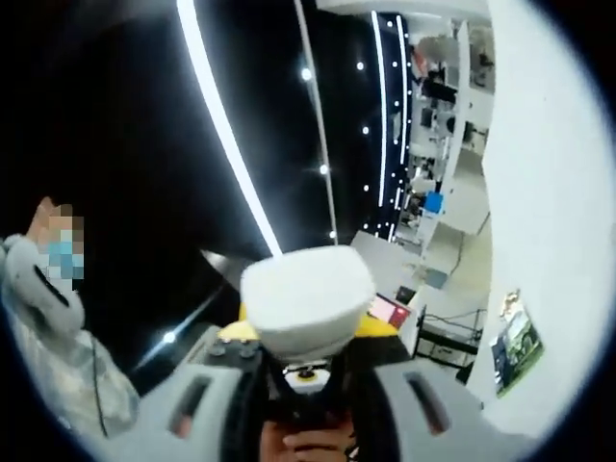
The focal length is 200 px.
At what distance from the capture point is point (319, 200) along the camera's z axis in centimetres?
347.9

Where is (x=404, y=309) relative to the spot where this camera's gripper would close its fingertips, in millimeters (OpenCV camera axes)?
(249, 162, 344)

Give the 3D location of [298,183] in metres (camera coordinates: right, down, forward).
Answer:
(-0.143, -0.677, 2.908)

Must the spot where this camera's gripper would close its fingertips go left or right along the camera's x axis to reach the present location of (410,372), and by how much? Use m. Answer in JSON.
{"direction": "right", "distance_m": 0.026}

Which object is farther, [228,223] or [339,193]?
[339,193]

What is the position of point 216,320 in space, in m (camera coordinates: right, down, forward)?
(-1.274, 1.249, 2.371)

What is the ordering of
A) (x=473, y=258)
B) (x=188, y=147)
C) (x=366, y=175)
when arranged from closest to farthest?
1. (x=188, y=147)
2. (x=473, y=258)
3. (x=366, y=175)

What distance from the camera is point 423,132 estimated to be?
15.510 ft

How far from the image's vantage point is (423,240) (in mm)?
3099

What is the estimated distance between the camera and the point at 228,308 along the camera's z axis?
2.520 metres

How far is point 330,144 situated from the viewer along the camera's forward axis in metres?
3.153

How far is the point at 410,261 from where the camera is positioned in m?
3.849

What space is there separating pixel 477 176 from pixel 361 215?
3.345 meters

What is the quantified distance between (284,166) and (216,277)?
5.484 feet

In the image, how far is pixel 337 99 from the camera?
2825 millimetres

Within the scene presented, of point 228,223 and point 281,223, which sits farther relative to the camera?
point 281,223

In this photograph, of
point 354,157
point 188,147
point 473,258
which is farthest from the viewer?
point 354,157

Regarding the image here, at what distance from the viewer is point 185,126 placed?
136.6 centimetres

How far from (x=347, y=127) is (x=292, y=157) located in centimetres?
151.6

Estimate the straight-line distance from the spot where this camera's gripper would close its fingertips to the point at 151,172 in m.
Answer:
1.876

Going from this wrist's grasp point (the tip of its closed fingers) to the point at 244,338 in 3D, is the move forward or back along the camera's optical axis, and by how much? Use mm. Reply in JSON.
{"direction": "back", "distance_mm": 48}

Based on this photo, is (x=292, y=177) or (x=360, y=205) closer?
(x=292, y=177)

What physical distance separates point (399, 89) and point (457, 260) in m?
5.045

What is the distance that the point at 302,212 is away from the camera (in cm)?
323.3

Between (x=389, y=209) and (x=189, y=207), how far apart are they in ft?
19.738

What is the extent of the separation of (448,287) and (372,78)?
177.34 inches

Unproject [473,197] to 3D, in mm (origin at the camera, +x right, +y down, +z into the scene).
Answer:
(2073, -399, 1894)
